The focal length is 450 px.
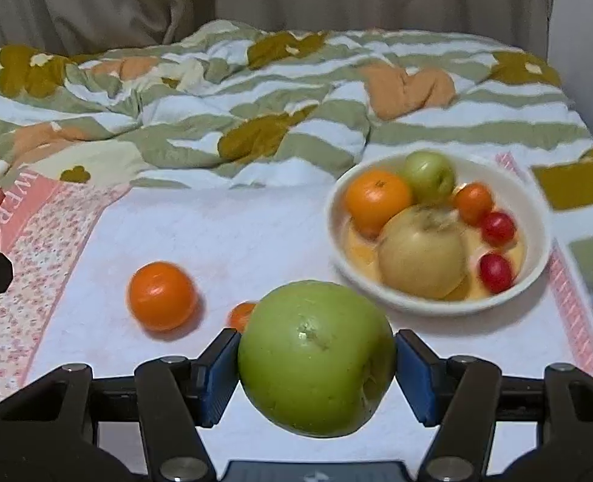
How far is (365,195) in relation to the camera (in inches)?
15.02

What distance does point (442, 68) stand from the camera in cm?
96.8

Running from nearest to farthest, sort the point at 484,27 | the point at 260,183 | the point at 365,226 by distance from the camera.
the point at 365,226
the point at 260,183
the point at 484,27

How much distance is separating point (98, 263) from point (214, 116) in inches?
23.26

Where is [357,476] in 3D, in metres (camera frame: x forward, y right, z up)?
(0.057, 0.008, -0.033)

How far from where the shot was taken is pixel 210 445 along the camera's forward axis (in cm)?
28.6

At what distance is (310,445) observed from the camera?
0.280m

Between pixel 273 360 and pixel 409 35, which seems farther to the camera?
pixel 409 35

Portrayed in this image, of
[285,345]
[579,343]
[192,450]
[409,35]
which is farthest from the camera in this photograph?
[409,35]

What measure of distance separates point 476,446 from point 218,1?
5.070ft

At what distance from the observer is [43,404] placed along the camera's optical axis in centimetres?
7.8

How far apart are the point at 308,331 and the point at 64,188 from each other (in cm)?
54.9

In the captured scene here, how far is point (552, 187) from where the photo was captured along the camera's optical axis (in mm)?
578

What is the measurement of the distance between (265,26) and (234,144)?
0.788 metres

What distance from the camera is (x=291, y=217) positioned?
441mm

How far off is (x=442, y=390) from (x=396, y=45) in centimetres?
124.9

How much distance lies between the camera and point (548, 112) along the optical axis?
0.832m

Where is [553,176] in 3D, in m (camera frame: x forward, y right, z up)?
(0.590, 0.380, 0.094)

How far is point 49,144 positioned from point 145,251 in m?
0.703

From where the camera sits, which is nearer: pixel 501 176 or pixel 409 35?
pixel 501 176

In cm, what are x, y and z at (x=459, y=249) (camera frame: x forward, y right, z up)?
(31.6, 11.8, -0.6)

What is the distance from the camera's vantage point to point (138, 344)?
354 millimetres

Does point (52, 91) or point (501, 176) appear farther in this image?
point (52, 91)
